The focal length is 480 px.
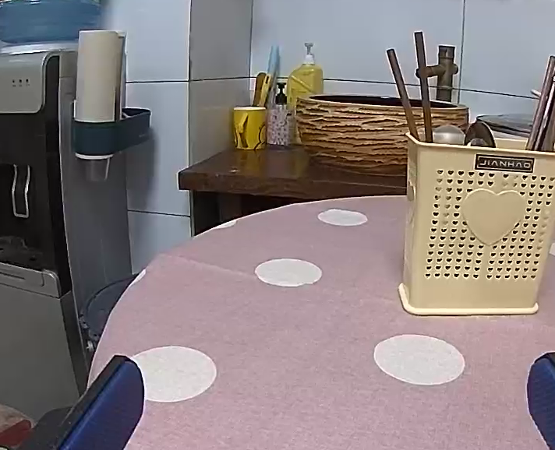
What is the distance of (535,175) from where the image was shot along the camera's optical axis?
0.358 metres

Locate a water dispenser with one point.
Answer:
(22, 200)

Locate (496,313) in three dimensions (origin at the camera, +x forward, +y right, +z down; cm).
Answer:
(40.2, 19.8, 8.2)

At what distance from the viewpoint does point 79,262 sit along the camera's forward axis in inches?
36.24

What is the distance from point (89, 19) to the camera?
0.887 metres

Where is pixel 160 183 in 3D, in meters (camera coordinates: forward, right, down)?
(1.058, -0.263, -0.093)

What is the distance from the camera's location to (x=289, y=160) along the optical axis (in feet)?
3.502

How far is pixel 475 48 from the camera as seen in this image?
1.157m

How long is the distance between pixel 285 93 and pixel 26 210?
73.1cm

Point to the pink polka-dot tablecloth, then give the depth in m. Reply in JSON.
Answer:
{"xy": [411, 418], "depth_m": 0.282}

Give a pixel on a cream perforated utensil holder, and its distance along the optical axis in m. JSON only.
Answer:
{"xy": [477, 231], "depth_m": 0.381}

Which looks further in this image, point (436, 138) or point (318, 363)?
point (436, 138)

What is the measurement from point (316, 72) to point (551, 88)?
0.885 m

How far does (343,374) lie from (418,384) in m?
0.055

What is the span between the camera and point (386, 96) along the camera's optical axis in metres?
1.258

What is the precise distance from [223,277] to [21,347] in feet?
2.374

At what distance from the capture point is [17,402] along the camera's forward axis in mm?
1013

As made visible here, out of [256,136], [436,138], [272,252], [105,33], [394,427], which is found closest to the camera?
[394,427]

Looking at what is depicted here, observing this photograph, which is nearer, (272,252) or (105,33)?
(272,252)

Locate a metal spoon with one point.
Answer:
(477, 135)

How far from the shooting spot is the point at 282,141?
1.222 metres
